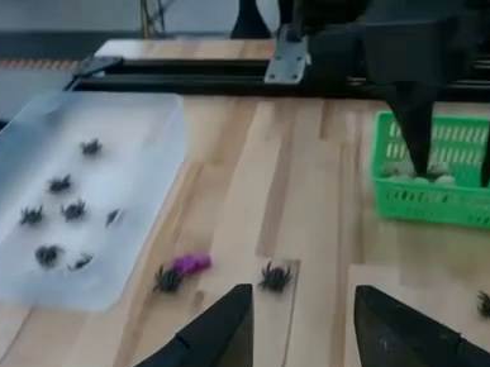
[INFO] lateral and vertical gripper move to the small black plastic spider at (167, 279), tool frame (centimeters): left: 10.1 and down: 11.0
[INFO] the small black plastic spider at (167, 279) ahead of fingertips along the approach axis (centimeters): 23.4
